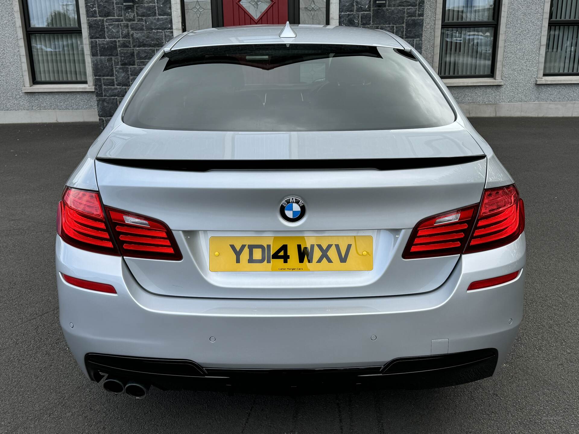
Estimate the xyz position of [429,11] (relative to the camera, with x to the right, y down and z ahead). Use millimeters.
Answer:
(2772, -4059, 10875)

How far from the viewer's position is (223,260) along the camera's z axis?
176cm

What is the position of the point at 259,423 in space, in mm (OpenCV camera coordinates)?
(-122, 844, 2246)

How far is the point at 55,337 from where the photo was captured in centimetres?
300

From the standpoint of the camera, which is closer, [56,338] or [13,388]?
[13,388]

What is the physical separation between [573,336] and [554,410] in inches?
30.2

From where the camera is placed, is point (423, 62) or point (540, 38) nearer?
point (423, 62)

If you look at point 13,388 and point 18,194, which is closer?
point 13,388

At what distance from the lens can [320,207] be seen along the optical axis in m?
1.70

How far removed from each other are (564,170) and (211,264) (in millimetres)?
6376

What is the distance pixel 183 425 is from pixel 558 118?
11120 mm

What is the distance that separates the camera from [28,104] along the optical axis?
11391mm

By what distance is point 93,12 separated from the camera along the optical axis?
9078 mm

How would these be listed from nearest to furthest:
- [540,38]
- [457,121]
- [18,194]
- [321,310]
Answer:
[321,310]
[457,121]
[18,194]
[540,38]

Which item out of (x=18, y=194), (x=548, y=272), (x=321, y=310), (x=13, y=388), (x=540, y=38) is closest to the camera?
(x=321, y=310)

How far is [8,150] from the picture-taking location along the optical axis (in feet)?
28.6

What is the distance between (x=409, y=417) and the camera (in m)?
2.28

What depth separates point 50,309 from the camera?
10.9 feet

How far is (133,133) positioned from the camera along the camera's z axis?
1.98 metres

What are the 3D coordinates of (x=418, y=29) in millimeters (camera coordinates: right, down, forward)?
(2114, -3066, 9008)

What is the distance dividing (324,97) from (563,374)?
5.62ft

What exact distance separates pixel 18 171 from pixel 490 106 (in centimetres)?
889

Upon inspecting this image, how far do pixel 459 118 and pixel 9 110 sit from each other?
11445 millimetres
